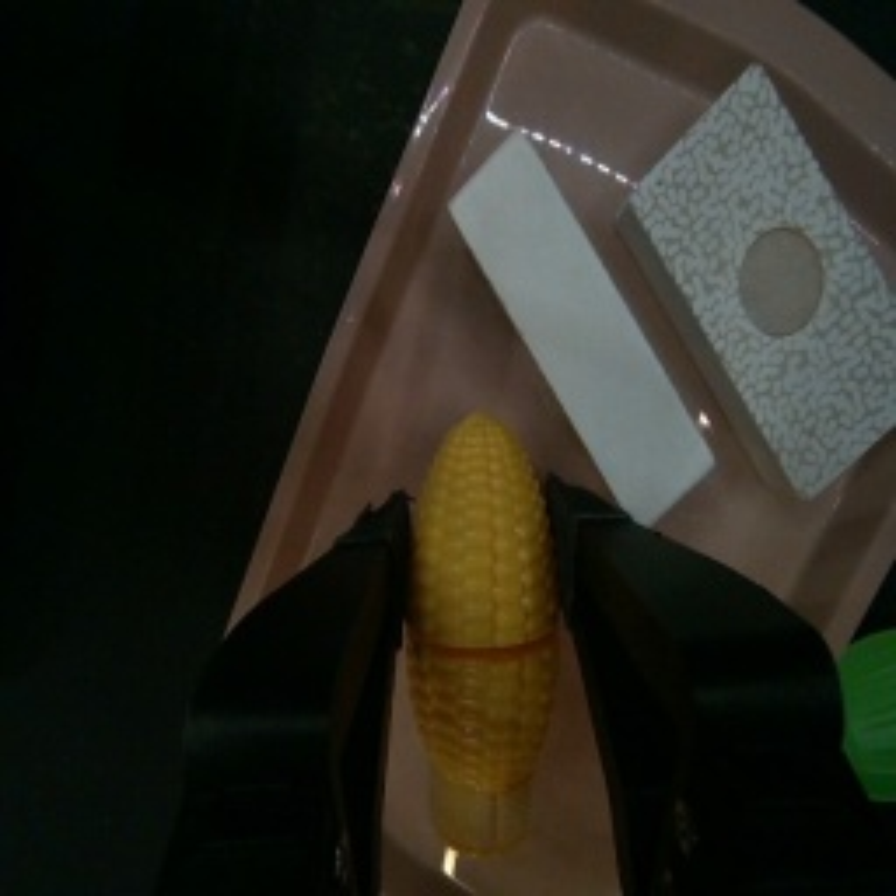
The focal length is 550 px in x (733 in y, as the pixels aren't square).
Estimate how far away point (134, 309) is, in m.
0.18
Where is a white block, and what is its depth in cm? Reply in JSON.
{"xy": [593, 309], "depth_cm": 13.1}
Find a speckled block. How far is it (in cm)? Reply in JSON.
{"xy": [782, 281], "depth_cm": 12.7}
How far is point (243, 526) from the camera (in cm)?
18.1
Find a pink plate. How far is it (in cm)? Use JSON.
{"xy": [351, 421], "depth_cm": 16.7}
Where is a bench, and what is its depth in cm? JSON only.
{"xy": [176, 246], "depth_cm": 17.7}
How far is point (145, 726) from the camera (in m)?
0.19
